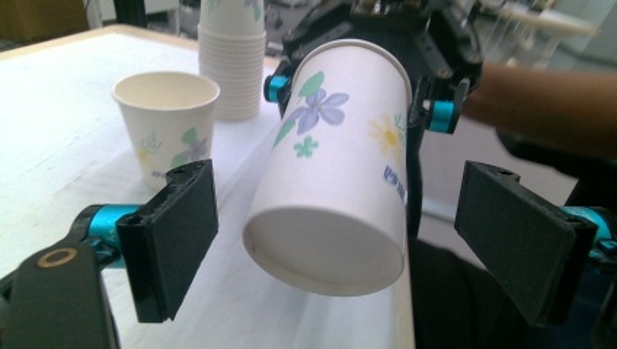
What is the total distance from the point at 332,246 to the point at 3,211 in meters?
0.252

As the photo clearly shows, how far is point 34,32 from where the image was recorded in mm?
1926

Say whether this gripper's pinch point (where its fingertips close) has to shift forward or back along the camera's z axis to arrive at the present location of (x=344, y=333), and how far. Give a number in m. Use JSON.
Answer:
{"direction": "forward", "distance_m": 0.076}

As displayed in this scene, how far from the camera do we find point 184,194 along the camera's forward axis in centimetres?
8.1

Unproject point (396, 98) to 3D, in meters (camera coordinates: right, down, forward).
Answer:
(0.035, -0.030, 0.126)

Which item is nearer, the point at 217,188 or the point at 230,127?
the point at 217,188

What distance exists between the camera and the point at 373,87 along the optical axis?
120mm

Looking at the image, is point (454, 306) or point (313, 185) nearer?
point (313, 185)

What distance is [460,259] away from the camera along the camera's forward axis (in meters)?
0.376

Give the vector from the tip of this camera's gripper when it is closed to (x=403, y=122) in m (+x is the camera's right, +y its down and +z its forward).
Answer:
(0.028, -0.028, 0.011)

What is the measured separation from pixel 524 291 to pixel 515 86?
0.287 m

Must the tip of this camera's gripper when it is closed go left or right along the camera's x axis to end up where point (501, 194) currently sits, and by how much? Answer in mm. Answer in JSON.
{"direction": "right", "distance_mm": 41}

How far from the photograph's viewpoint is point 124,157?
0.938 feet

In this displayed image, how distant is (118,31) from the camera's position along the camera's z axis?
0.579 m

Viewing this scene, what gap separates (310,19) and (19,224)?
0.784 feet

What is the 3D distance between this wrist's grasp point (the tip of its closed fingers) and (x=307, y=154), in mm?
21

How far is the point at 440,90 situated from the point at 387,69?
48 mm

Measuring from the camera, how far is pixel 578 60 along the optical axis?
3527 mm

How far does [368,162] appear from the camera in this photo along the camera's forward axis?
3.89 inches

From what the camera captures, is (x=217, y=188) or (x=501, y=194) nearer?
(x=501, y=194)

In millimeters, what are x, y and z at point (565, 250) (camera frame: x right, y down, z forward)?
(52, 16, 63)

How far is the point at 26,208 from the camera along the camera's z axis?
8.82 inches

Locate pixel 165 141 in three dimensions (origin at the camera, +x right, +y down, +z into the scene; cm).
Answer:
(-10.1, -2.3, 22.2)

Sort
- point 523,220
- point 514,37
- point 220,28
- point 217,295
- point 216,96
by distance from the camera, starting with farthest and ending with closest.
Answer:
point 514,37 > point 220,28 > point 216,96 > point 217,295 > point 523,220

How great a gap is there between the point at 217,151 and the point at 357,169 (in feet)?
0.813

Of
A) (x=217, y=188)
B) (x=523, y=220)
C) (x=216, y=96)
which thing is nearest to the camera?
(x=523, y=220)

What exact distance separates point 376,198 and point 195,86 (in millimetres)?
216
